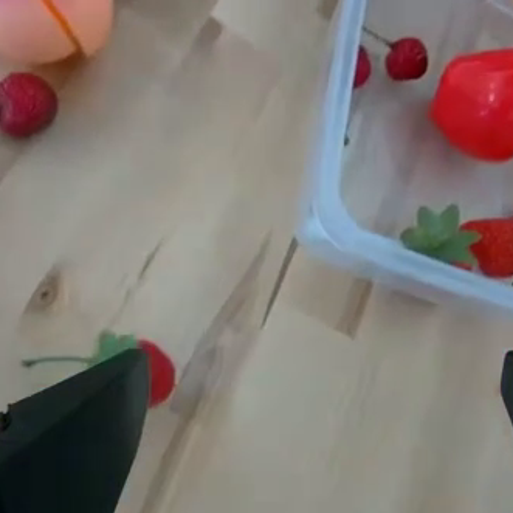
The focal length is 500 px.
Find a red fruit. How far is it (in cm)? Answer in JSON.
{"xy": [493, 101], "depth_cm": 24.7}
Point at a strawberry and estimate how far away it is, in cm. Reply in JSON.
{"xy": [488, 245], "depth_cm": 25.6}
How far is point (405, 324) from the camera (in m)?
0.25
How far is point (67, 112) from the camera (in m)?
0.21
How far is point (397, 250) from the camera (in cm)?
17.5
